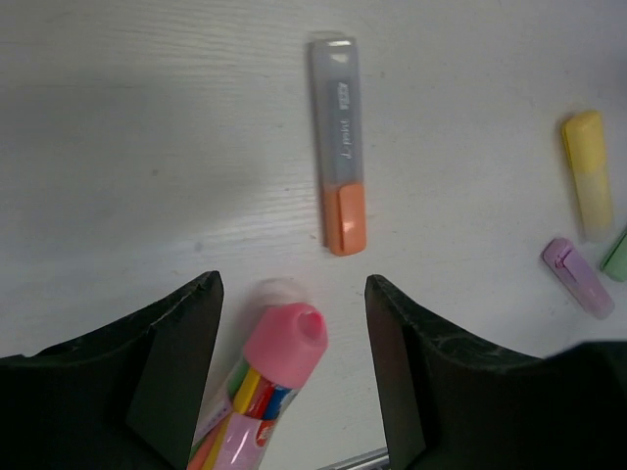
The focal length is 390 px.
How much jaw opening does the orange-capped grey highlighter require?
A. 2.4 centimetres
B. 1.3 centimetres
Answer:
A
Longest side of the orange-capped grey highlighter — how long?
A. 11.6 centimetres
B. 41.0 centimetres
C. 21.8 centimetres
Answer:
A
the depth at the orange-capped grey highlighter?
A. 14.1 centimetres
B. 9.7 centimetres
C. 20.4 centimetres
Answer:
C
